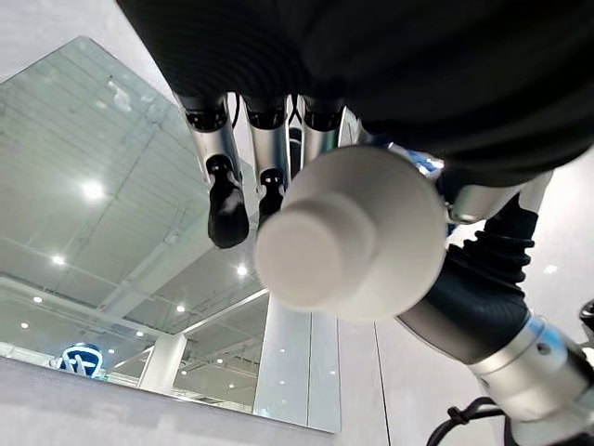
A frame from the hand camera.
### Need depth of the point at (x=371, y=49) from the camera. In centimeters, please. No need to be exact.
5

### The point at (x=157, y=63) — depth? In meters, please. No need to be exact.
0.07

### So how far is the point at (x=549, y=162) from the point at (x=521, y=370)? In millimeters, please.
108

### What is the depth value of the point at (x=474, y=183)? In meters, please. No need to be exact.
0.09

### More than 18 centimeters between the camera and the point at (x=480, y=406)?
yes

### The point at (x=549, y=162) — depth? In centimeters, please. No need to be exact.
6

